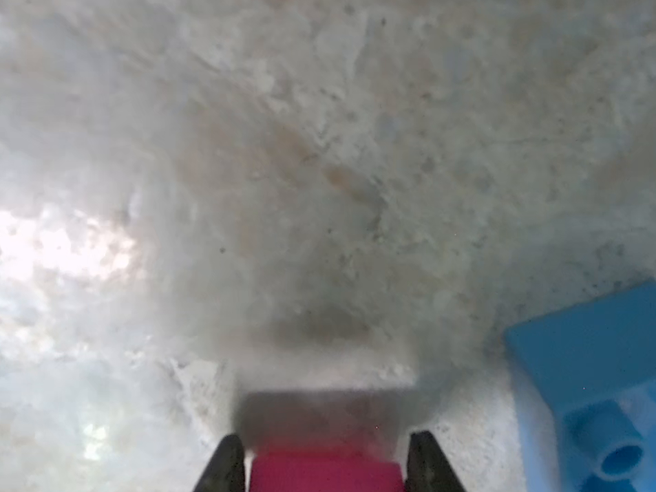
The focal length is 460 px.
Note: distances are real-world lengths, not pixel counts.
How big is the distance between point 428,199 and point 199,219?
0.127 ft

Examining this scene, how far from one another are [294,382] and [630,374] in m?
0.059

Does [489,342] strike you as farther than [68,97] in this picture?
Yes

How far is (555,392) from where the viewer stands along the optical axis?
0.083 meters

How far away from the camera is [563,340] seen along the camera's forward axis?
0.292 feet

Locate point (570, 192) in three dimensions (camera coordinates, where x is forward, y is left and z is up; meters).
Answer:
(0.083, -0.043, 0.009)

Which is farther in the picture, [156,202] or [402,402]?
[402,402]

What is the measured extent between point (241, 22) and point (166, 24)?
0.010 metres

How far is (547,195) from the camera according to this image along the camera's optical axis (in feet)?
0.271

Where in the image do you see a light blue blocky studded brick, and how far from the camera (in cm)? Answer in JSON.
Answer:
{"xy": [626, 430], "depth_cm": 7.9}

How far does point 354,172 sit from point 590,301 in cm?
5.5

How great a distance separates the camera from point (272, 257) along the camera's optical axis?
0.269 ft

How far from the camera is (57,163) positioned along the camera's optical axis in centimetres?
6.8

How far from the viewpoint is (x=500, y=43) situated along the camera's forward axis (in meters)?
0.069

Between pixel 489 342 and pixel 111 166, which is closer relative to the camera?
pixel 111 166

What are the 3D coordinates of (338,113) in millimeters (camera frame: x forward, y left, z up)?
(71, -2, 19)

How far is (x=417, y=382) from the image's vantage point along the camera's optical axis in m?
0.100

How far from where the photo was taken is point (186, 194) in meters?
0.074
